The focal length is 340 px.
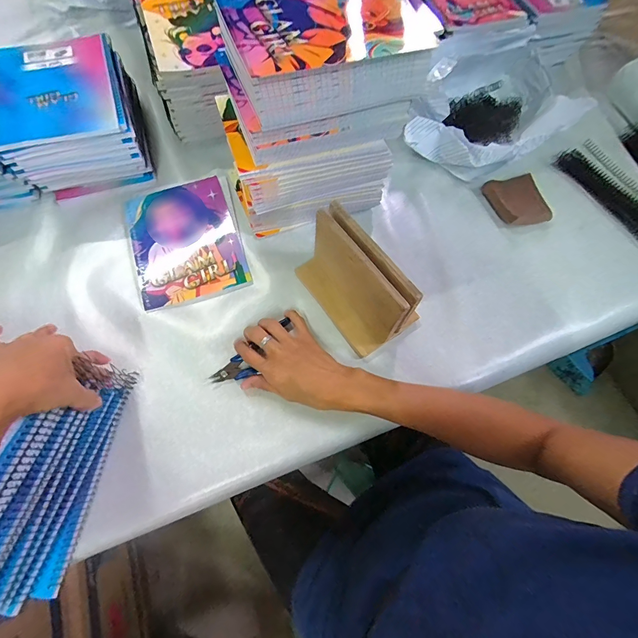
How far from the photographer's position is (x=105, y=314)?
44.7cm

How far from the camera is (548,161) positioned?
602mm

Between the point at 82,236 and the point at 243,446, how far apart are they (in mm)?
396

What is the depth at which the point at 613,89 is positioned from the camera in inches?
26.19

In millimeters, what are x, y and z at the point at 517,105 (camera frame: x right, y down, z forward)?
(371, -399, 631)

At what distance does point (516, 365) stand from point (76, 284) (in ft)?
1.999

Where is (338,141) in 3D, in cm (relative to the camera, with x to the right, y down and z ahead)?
(2.4, -22.0, 41.8)

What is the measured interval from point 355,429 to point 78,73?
612 mm

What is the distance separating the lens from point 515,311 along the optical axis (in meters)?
0.478

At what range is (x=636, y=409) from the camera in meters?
1.285

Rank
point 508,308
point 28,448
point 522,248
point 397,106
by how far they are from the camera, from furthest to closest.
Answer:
1. point 522,248
2. point 508,308
3. point 397,106
4. point 28,448

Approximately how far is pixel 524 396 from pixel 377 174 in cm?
127.1

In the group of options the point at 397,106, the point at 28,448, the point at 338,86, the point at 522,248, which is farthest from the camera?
the point at 522,248

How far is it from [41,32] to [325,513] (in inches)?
42.70

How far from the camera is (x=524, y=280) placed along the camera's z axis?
1.644 ft

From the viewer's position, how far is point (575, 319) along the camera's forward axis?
0.487 m

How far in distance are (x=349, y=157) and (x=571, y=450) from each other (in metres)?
0.409

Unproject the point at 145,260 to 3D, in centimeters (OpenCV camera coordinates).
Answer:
(-24.7, -8.3, 47.9)

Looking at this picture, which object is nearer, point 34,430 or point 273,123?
point 34,430

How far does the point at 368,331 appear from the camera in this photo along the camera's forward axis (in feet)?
1.431

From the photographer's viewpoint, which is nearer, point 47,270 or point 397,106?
point 397,106

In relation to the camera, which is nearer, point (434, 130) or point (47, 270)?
point (47, 270)

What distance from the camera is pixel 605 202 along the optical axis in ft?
1.892
